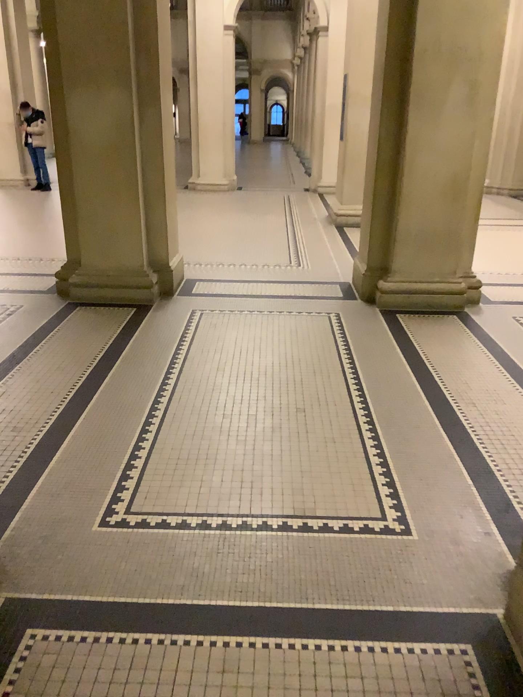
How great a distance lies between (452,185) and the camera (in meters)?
4.61

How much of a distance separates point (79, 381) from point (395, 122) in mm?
3094

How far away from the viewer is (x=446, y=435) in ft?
9.52

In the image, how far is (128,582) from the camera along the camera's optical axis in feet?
6.44

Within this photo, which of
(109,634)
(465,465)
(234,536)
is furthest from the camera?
(465,465)

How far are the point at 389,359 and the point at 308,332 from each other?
2.28ft

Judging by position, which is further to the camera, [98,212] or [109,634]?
[98,212]

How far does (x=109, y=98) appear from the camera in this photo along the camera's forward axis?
4477 millimetres

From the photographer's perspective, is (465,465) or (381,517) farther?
(465,465)

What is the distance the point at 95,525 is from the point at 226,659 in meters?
0.80

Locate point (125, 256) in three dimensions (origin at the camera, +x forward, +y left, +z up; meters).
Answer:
(4.95, 1.16, 0.73)

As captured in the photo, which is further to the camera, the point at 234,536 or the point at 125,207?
the point at 125,207

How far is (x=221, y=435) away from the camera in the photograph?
2.90 meters

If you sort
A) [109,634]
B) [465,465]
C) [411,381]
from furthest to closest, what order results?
[411,381], [465,465], [109,634]

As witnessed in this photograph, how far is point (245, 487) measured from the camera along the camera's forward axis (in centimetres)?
249

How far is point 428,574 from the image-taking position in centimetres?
202

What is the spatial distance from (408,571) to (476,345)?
2.41 metres

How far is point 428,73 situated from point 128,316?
296cm

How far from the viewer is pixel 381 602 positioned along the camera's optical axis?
75.1 inches

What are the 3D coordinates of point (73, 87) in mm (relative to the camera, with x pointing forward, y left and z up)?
(4418, 1428, 1940)

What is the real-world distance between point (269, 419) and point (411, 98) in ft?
9.50

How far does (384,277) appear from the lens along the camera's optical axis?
16.2ft

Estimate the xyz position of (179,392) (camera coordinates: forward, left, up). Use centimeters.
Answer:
(334, 47, -30)
